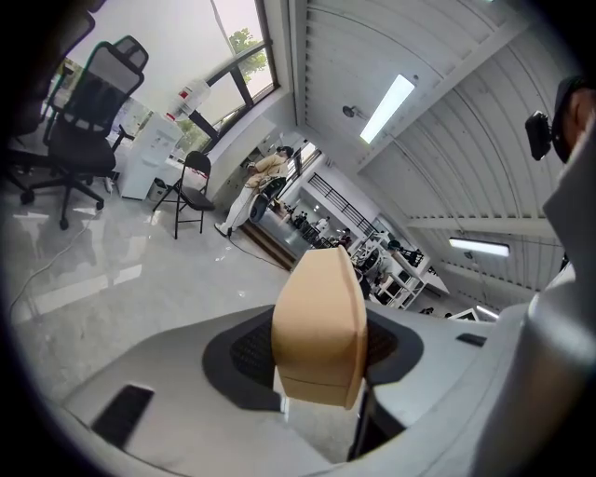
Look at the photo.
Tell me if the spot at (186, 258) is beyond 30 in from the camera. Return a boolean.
True
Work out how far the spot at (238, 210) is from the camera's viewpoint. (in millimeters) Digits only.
1859
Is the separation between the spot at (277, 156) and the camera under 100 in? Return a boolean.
True
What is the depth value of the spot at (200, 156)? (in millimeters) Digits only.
1129
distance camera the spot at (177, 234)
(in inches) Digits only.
42.9
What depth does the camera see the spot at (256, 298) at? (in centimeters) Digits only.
134.6
